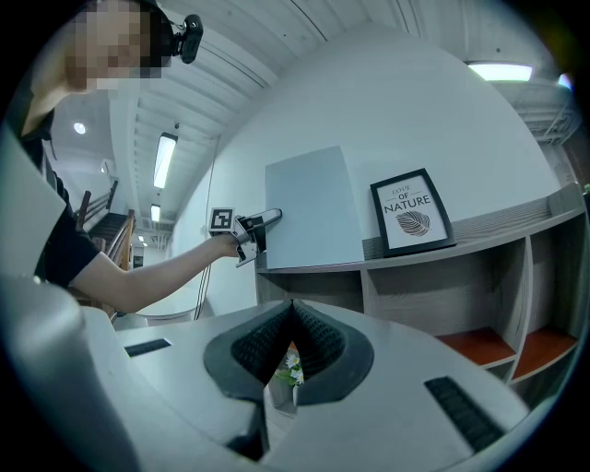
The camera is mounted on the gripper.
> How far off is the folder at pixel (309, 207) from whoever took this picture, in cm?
35.0 cm
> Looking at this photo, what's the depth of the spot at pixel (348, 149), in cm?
41.4 cm
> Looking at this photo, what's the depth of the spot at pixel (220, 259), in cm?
90.3 cm
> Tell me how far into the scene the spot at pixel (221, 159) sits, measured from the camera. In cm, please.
118.3 cm
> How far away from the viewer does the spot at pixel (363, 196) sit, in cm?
37.1 cm
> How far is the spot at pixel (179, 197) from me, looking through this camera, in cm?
250.9 cm
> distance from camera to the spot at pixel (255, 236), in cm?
36.8 cm
